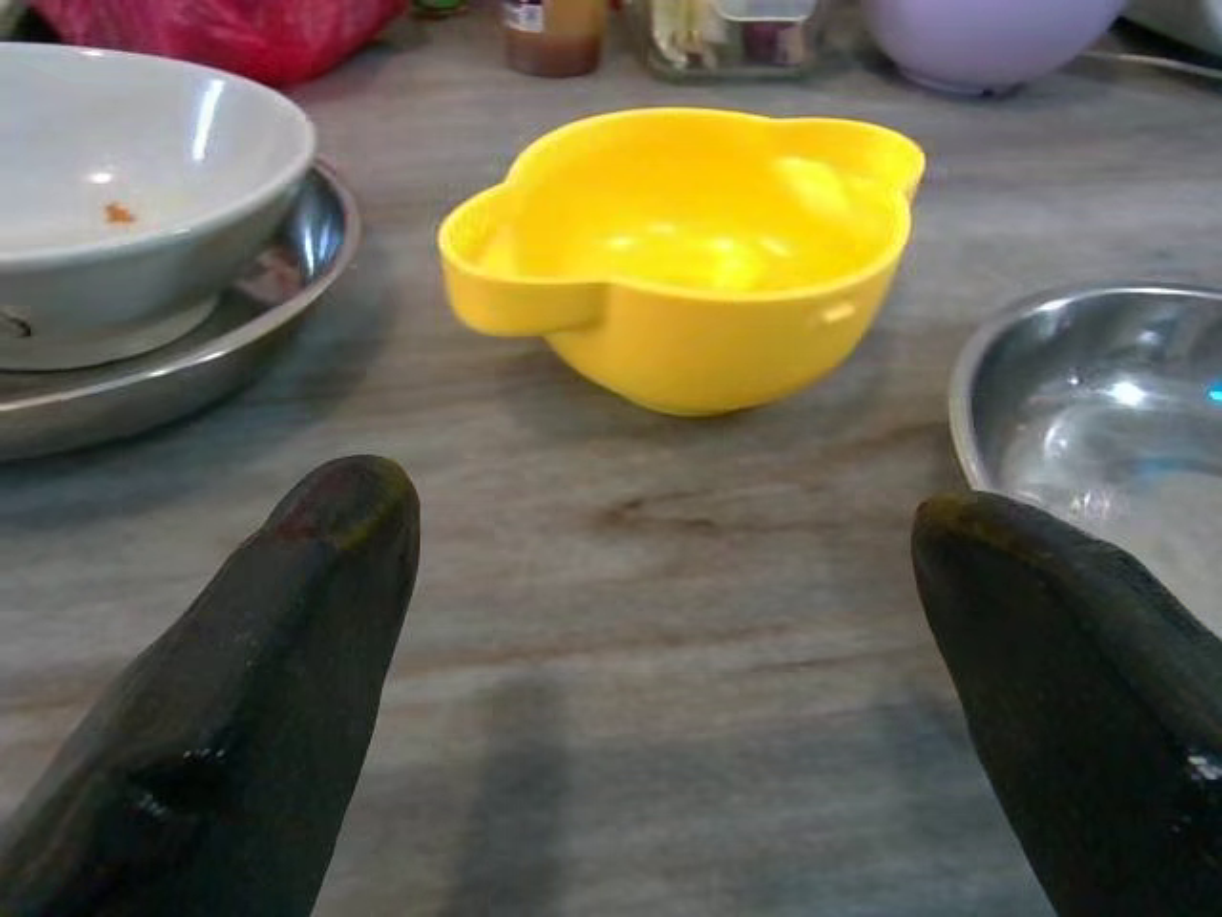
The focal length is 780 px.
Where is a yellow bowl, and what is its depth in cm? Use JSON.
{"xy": [701, 256], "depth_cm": 25.0}
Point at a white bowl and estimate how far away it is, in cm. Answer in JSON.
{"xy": [149, 170], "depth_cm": 25.2}
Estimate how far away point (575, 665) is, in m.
0.169
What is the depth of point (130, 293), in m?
0.185
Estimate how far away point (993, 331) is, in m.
0.207
